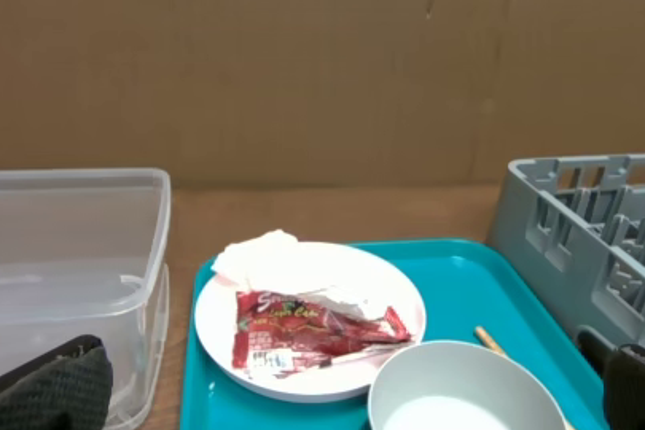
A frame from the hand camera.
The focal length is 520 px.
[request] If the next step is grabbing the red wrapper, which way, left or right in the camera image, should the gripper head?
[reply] left
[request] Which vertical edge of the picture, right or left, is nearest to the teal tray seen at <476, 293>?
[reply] right
